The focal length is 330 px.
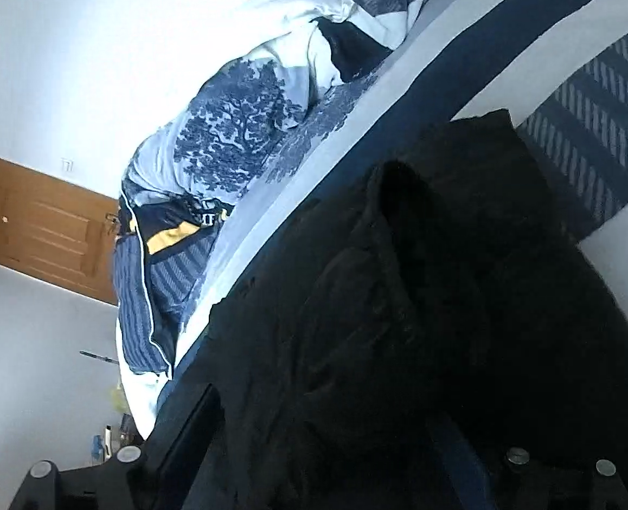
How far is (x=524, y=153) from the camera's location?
0.428 ft

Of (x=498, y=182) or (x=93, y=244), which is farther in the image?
(x=93, y=244)

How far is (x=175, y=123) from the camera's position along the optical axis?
63.9 centimetres

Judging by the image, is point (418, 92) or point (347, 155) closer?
point (418, 92)

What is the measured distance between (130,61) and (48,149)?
74.5 centimetres

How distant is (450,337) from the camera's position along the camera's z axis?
10.0 centimetres

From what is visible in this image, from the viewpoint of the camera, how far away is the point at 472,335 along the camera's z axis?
0.10 metres

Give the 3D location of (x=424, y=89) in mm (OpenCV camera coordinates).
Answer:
(109, -170, 294)

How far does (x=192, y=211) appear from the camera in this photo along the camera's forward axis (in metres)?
0.80

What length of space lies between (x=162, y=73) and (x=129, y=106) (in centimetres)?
25.3

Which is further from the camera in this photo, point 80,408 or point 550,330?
point 80,408

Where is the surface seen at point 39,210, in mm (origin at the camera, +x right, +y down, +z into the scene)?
(-1845, -377, 1675)

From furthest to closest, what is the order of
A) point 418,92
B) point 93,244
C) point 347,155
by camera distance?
point 93,244
point 347,155
point 418,92

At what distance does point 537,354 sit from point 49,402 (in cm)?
246.5

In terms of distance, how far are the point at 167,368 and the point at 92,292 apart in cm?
200.0

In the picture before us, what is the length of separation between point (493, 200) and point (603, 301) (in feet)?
0.21

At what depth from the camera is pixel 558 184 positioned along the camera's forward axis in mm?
149

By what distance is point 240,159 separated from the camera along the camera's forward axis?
62.7 centimetres

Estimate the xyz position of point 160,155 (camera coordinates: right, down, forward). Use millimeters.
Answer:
(-354, -239, 695)

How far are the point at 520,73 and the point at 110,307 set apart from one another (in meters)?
2.86

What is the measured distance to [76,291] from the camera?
2.18m

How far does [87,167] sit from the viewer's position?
1.61m

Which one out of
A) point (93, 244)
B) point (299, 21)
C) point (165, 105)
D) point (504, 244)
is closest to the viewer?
point (504, 244)
